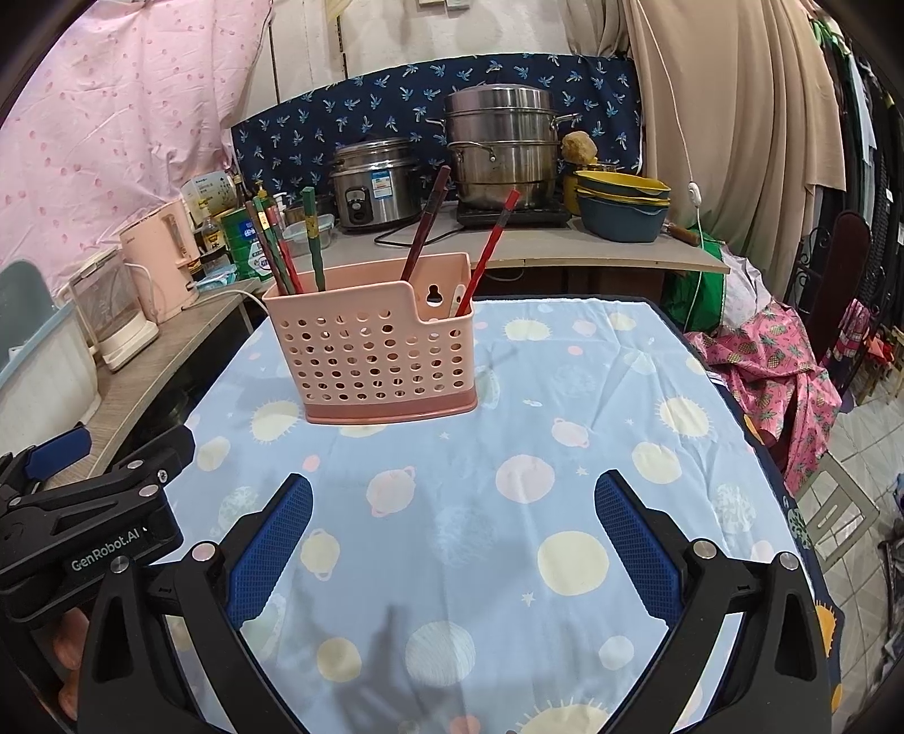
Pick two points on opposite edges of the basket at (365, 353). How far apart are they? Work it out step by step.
Actual size ≈ 15.9 cm
Edge pixels: (364, 263), (383, 422)
Apparent size = √((383 − 364)² + (422 − 263)²) = 160 px
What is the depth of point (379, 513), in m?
0.265
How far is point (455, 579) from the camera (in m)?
0.219
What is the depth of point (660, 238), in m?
0.723
